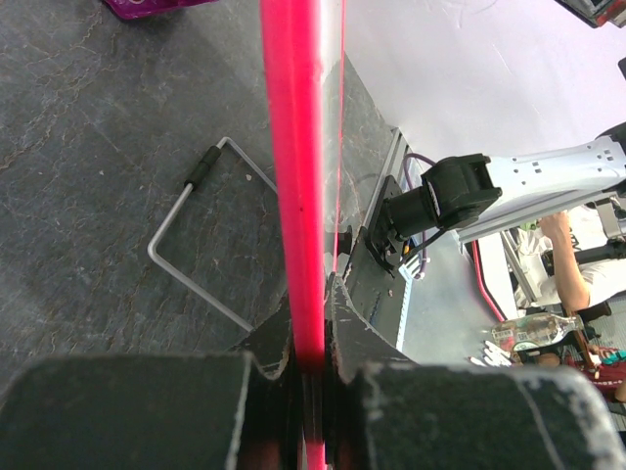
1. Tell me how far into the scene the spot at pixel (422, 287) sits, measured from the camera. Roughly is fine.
about 602 millimeters
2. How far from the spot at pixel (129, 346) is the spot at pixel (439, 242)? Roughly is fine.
about 647 millimeters
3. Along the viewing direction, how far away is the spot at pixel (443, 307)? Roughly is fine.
about 651 millimeters
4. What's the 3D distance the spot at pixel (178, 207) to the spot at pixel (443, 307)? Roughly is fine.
about 525 millimeters
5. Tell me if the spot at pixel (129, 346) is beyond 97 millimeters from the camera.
yes
